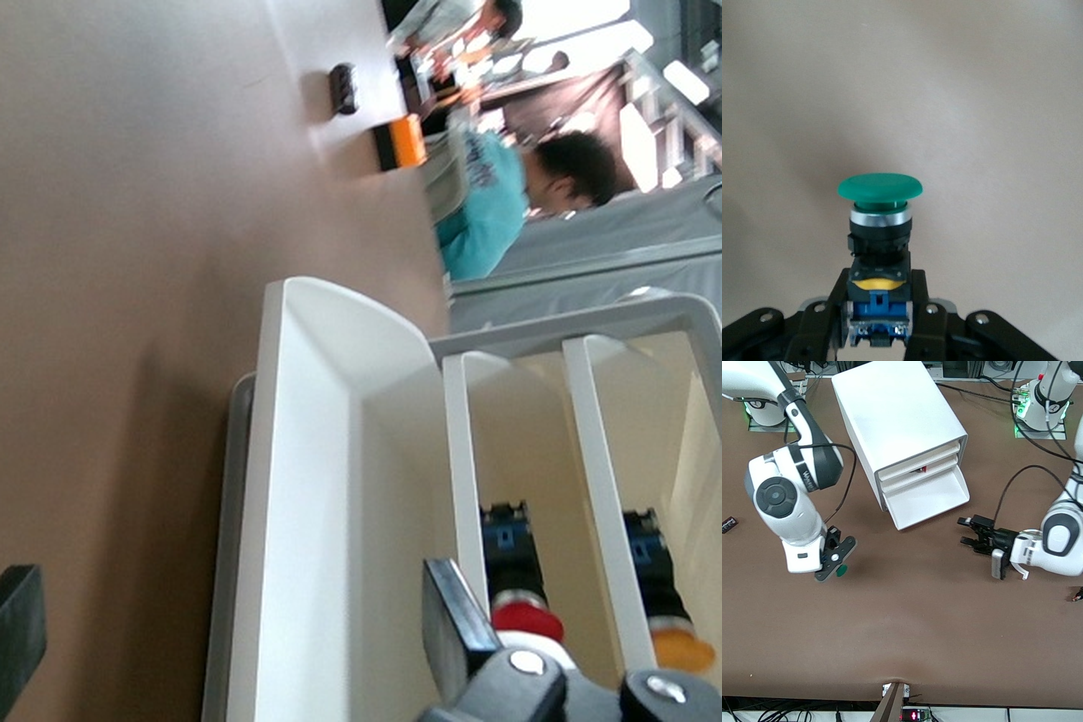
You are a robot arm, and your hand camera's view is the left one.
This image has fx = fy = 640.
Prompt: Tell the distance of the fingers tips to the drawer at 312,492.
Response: 7.0in from the fingertips.

